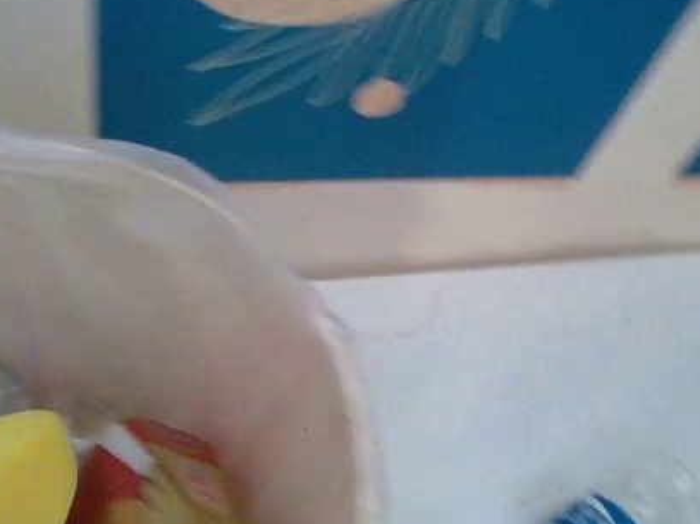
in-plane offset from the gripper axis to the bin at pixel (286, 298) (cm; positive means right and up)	-4, -7
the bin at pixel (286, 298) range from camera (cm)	26
